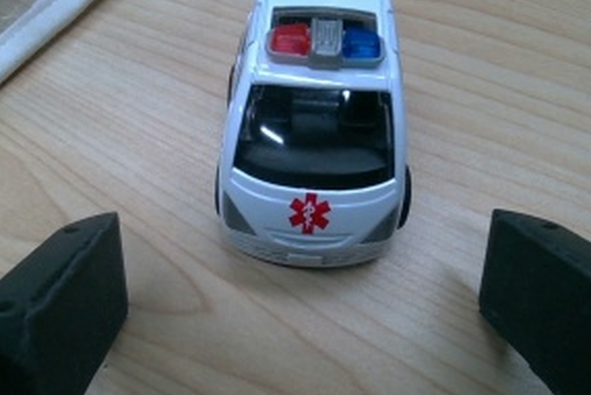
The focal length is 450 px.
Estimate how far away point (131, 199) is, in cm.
11.6
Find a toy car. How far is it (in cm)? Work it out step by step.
Location: (313, 172)
Opposite edges: (228, 115), (403, 115)
Size in pixels = 403 − 228 = 175 px
Physical size ≈ 3.5 cm
Distance = focal length × physical size / size in pixels = 450 × 3.5 / 175 = 9.0 cm
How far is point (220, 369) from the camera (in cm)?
9.6
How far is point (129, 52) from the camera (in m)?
0.141
